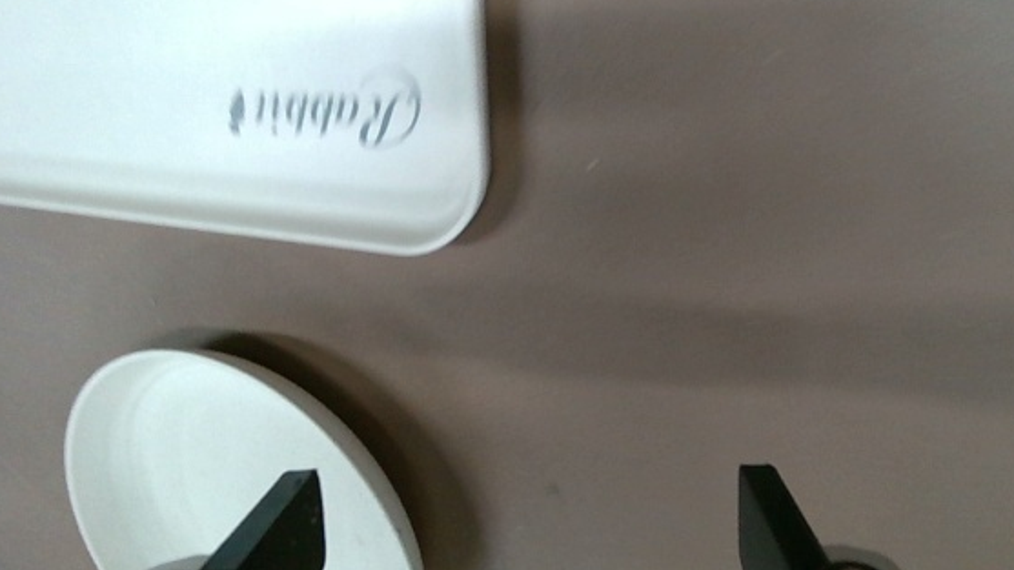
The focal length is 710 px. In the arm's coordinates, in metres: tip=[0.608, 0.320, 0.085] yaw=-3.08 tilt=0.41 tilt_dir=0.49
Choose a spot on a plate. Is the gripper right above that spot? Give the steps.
Plate: pixel (182, 437)
Spot straight below the gripper: (637, 330)
Error right in the image ~ -0.227 m
Error up in the image ~ -0.090 m
Image right, in the arm's axes = (cos(yaw), sin(yaw)) = (cos(-3.08), sin(-3.08)) = (-0.998, -0.062)
Image up, in the arm's axes = (-sin(yaw), cos(yaw)) = (0.062, -0.998)
Move = error right * image right + error up * image up = -0.227 * (-0.998, -0.062) + (-0.090) * (0.062, -0.998) = (0.221, 0.104) m
Goal = tip + move = (0.608, 0.320) + (0.221, 0.104) = (0.829, 0.424) m
Distance to move = sqrt(0.221**2 + 0.104**2) = 0.244 m
Lined up (within 0.02 m)? 0.244 >= 0.02, so no
